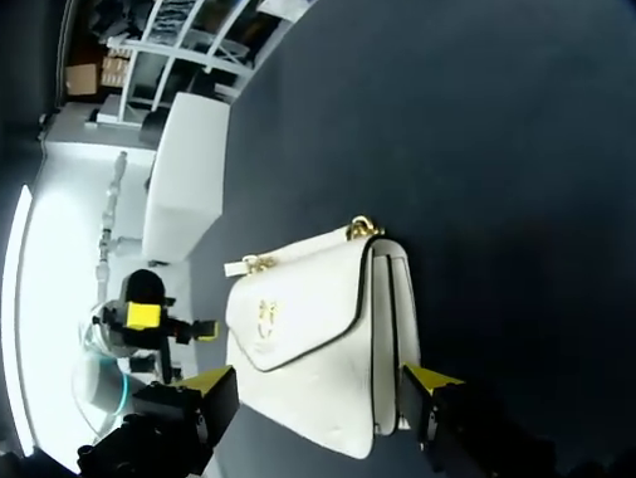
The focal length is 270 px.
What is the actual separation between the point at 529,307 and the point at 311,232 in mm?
207

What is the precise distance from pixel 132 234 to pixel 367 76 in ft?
10.019

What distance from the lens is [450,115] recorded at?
162 mm

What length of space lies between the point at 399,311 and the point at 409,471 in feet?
0.429

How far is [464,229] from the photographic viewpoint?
0.148m

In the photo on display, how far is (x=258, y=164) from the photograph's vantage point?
394mm

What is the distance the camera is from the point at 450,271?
0.152m

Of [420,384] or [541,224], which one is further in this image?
[541,224]

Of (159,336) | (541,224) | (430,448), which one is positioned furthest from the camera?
(159,336)

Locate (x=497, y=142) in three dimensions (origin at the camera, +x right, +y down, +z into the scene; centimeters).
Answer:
(11.3, -6.5, 13.4)

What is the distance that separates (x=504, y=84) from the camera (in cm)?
12.7

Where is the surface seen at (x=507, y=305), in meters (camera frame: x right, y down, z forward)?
(0.107, 0.034, 0.119)

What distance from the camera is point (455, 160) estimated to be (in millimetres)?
157

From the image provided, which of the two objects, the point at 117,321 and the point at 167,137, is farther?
the point at 167,137

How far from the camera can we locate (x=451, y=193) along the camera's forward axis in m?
0.158

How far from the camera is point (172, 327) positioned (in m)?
0.322

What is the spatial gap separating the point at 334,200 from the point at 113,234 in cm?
306.4

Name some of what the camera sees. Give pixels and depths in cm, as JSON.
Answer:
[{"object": "bag", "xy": [316, 335], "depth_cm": 15.3}]
